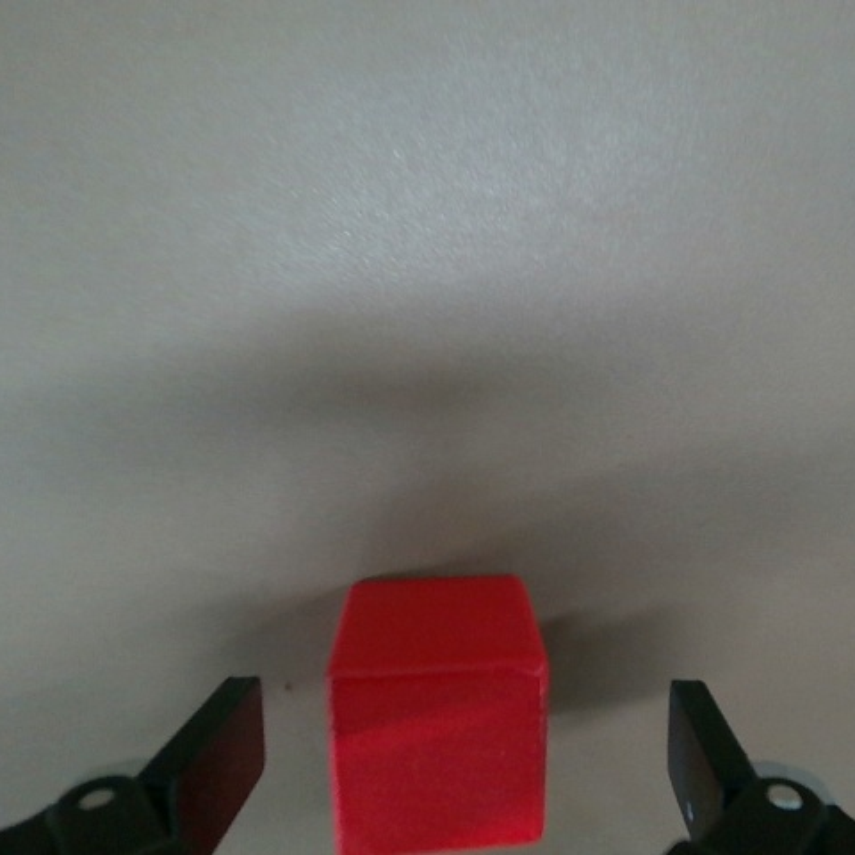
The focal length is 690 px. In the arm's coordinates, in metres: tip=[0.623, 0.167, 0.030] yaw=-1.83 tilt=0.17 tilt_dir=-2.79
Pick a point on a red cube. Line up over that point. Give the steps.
Red cube: pixel (435, 734)
Spot straight below the gripper: (468, 696)
Offset right in the image ≈ -0.007 m
Offset up in the image ≈ -0.003 m
Image right, in the arm's axes = (cos(yaw), sin(yaw)) = (cos(-1.83), sin(-1.83)) = (-0.256, -0.967)
Image up, in the arm's axes = (-sin(yaw), cos(yaw)) = (0.967, -0.256)
Move = offset right * image right + offset up * image up = -0.007 * (-0.256, -0.967) + (-0.003) * (0.967, -0.256) = (-0.001, 0.008) m
New position = tip + move = (0.623, 0.167) + (-0.001, 0.008) = (0.622, 0.175) m
Distance to move = sqrt((-0.001)^2 + 0.008^2) = 0.008 m
Already lined up (within 0.02 m)? 0.008 < 0.02, so yes
